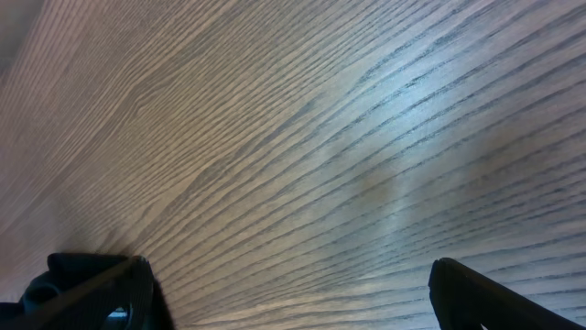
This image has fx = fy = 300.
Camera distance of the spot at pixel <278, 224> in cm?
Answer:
22.2 centimeters
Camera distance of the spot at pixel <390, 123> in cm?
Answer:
17.6 centimeters
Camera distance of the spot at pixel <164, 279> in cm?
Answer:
29.5 centimeters
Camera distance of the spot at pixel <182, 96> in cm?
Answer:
24.9 centimeters
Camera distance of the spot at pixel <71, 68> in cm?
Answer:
31.7 centimeters
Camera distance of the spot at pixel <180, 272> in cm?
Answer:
28.1 centimeters
